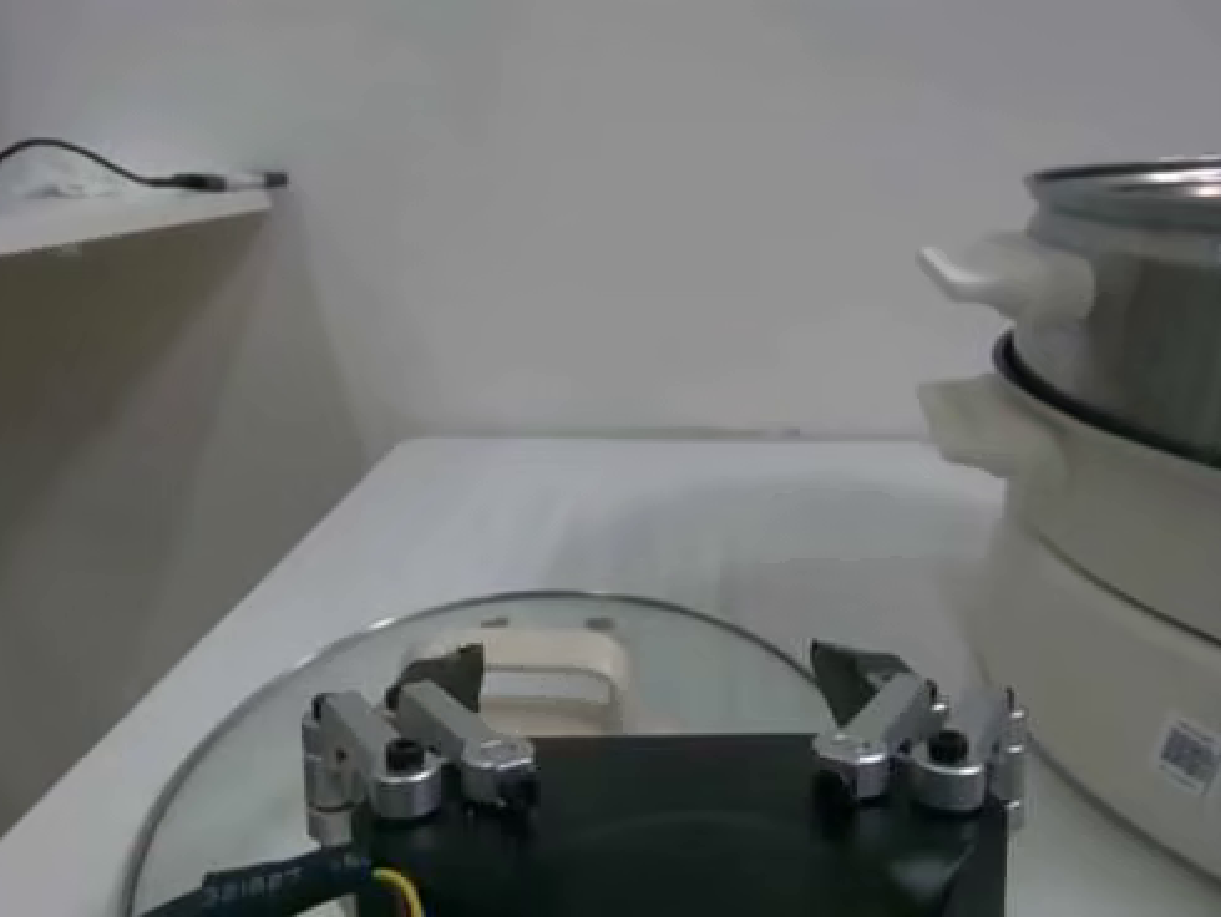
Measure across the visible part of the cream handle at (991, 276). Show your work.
True span: about 5.3 cm
Endpoints: (928, 276), (1092, 276)
Span in the image = 1092 - 928 = 164 px
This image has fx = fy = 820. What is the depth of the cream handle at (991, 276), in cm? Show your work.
Distance from the camera = focal length * true span / span in the image = 820 * 5.3 / 164 = 26.5 cm
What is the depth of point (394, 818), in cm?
14.9
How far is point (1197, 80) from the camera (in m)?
0.548
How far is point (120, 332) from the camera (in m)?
0.730
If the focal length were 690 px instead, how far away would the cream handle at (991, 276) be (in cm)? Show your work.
Distance from the camera = focal length * true span / span in the image = 690 * 5.3 / 164 = 22.3 cm
